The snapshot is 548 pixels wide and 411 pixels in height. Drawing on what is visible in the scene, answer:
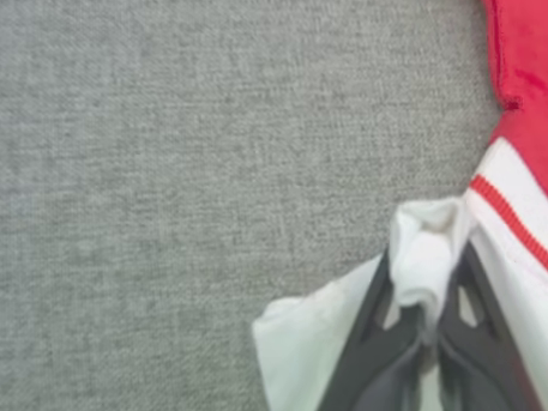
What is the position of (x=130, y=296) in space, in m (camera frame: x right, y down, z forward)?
(-0.027, 0.018, 0.122)

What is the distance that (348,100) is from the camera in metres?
0.132

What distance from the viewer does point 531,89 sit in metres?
0.128

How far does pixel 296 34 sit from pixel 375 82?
0.021 metres

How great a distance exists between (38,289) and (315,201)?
5.5 centimetres

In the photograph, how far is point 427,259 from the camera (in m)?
0.084

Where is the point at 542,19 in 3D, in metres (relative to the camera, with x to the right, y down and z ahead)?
(0.065, -0.046, 0.134)

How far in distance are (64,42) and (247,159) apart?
46 mm

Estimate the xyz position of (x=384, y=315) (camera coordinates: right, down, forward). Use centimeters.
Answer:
(1.6, 1.6, 8.2)

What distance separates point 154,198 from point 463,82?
0.074 metres

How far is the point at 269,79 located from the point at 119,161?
36 millimetres

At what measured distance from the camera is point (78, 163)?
12.9 centimetres

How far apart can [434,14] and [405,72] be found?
0.018 m

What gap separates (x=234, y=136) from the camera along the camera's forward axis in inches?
5.13

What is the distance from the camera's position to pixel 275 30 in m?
0.137

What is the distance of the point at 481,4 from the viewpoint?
0.139m

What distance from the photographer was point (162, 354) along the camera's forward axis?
0.119 metres

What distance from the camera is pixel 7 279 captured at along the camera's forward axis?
12.3cm
